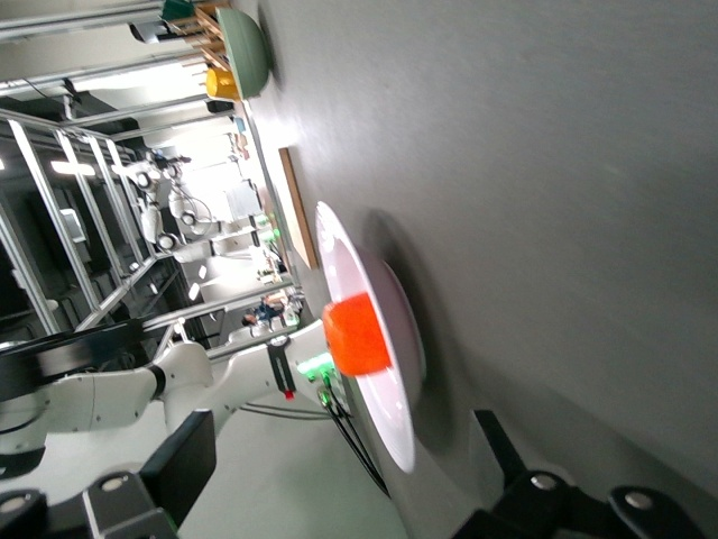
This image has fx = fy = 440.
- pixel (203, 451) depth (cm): 14
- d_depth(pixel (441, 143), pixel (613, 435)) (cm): 6
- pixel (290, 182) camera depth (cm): 81
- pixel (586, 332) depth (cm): 13
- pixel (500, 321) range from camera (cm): 19
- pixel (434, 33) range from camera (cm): 17
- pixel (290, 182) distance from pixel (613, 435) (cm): 74
